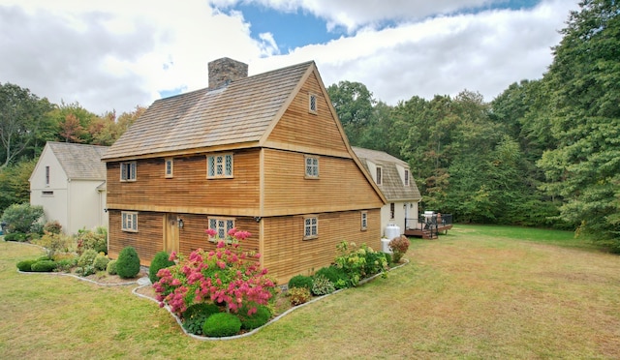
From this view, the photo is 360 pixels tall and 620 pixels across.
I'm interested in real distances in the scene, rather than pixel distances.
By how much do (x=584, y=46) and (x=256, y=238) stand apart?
74.8 feet

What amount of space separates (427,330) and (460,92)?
37297 millimetres

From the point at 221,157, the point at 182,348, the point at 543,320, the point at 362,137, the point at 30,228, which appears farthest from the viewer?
the point at 362,137

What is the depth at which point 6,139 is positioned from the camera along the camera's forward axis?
4500 centimetres

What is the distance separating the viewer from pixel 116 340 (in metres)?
8.39

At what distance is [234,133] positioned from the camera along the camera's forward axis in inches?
497

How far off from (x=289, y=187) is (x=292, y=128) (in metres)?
2.28

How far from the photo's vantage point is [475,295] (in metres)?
12.0

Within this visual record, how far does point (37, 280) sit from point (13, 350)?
25.5 ft

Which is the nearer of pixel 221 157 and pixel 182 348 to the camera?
pixel 182 348

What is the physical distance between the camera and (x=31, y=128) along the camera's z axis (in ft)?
148

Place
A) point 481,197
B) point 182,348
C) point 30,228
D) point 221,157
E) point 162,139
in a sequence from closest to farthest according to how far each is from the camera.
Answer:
point 182,348, point 221,157, point 162,139, point 30,228, point 481,197

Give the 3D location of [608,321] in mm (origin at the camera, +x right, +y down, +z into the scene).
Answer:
(8397, 3988, 9516)

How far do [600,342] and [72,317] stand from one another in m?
14.1

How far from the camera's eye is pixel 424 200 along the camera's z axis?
3828 centimetres

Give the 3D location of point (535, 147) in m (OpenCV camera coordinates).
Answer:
(25.98, -3.74, 39.06)

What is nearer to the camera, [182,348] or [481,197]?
[182,348]

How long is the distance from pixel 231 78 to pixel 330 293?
11.3m

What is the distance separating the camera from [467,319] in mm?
9711

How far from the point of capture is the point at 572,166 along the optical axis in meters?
20.2

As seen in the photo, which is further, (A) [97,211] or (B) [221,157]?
(A) [97,211]

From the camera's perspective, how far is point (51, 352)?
7.76m

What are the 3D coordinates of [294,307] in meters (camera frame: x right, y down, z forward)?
(-0.48, 4.06, 10.80)
